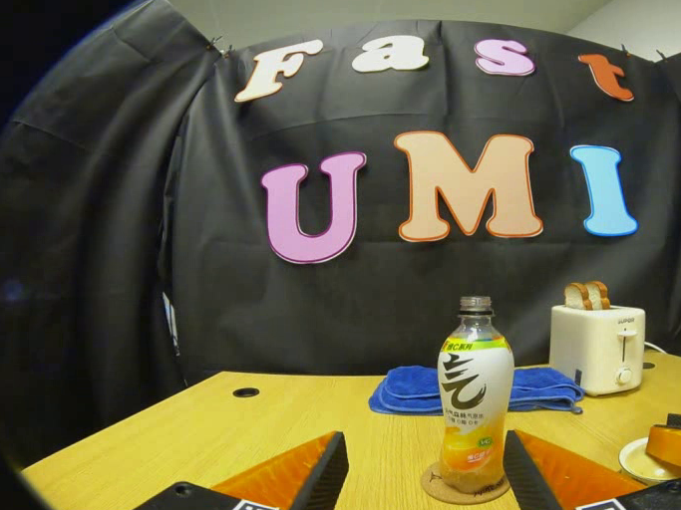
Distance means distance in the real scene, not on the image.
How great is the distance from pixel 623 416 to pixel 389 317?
1.754 ft

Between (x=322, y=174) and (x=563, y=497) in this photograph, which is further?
(x=322, y=174)

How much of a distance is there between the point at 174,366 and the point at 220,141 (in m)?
0.743

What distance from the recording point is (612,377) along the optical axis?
1.111 ft

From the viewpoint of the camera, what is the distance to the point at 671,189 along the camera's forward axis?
52.6 centimetres

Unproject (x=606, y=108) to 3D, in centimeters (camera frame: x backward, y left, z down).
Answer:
(-66.3, -78.8, -60.4)

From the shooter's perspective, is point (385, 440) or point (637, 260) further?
point (637, 260)

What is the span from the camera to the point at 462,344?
0.704 ft

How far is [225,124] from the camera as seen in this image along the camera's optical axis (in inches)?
34.13

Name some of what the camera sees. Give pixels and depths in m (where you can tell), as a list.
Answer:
- white toaster (599, 347): 0.366 m
- water bottle (475, 396)
- folded blue towel (413, 386): 0.486 m
- round coaster (438, 486): 0.216 m

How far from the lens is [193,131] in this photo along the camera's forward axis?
0.877 m

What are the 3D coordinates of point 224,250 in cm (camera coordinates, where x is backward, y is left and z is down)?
(-80.8, 30.8, -2.1)

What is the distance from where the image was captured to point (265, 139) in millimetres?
841

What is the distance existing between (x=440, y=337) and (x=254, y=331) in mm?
458

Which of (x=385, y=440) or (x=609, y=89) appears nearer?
(x=385, y=440)

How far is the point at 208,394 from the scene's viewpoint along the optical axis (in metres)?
0.554

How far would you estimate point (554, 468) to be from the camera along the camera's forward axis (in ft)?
0.243

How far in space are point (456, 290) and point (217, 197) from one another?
68.4cm
